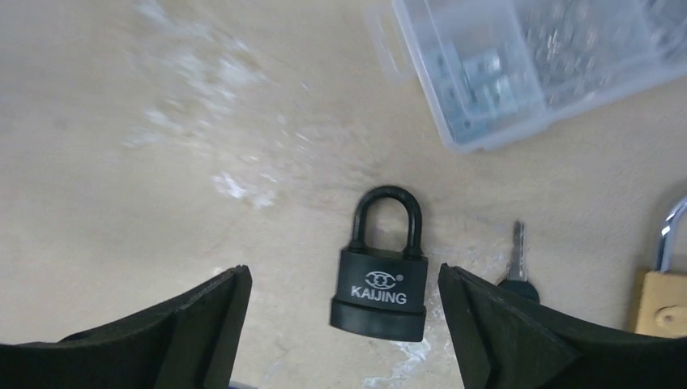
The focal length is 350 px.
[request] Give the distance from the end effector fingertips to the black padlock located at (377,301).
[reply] About 6.6cm.
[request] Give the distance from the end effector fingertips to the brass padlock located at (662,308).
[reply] About 18.3cm.
